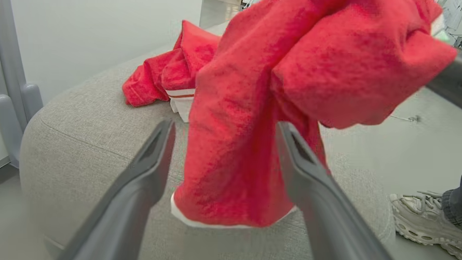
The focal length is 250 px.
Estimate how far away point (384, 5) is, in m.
0.12
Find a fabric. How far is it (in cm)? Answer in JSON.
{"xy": [167, 70], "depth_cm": 30.9}
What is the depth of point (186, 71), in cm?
30.5
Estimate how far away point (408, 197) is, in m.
0.69
